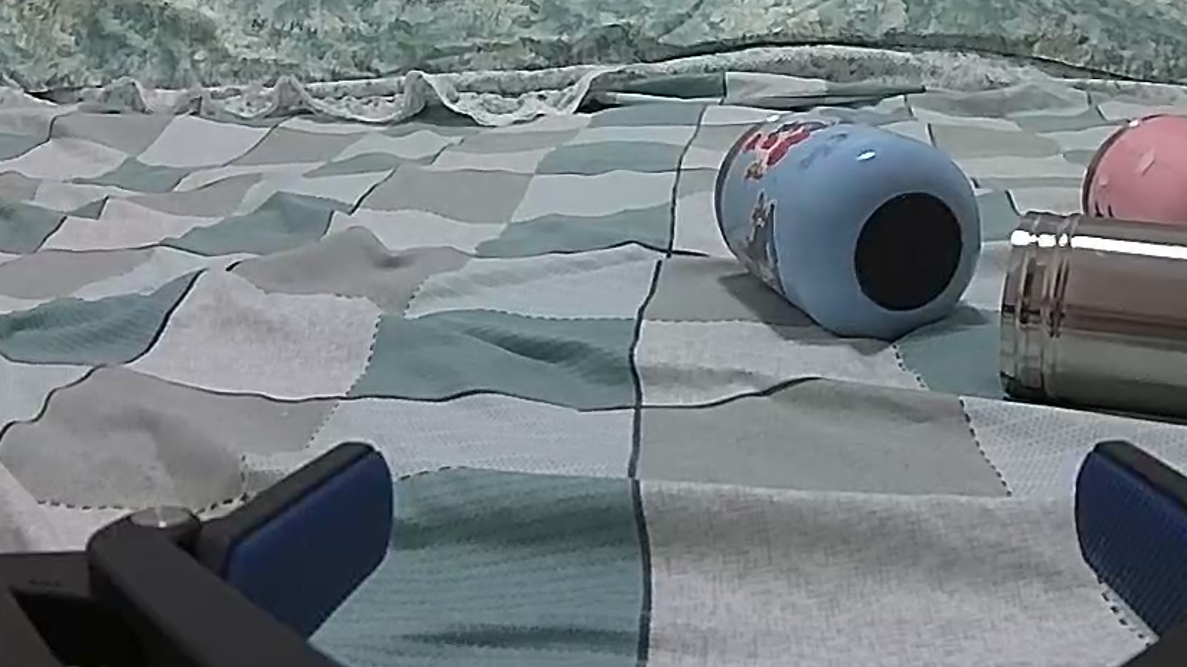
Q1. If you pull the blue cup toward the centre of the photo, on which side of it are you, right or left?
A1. Left

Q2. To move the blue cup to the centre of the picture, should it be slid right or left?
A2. Left

